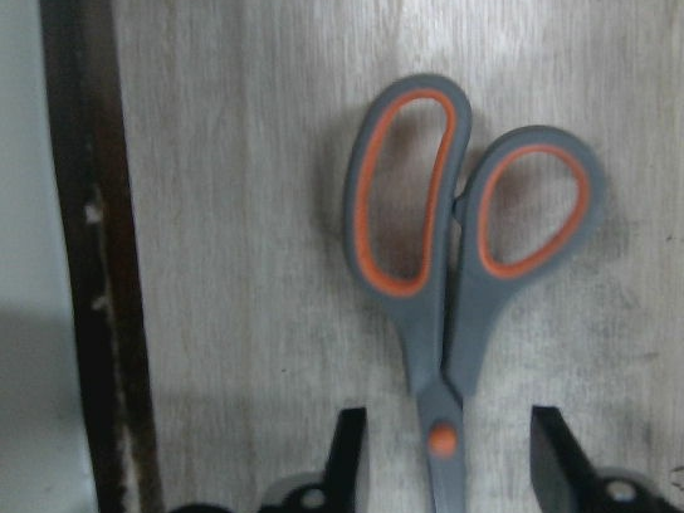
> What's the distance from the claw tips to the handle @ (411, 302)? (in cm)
4.6
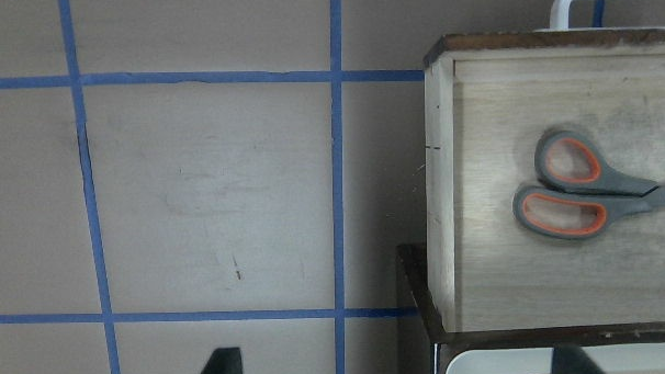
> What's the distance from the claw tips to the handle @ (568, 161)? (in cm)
26.4
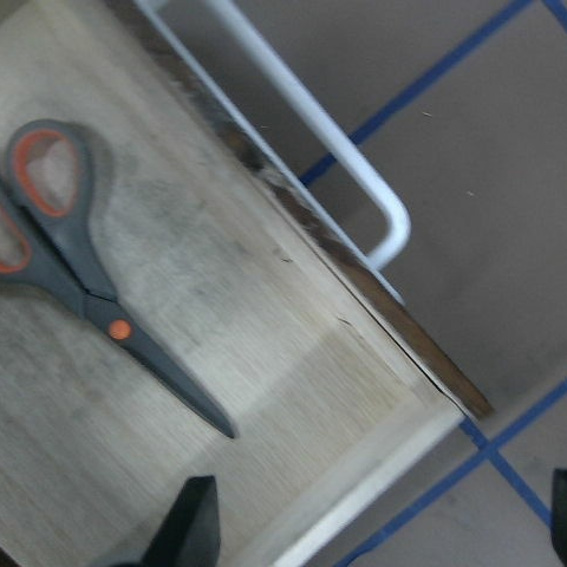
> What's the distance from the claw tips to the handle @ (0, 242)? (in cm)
22.2
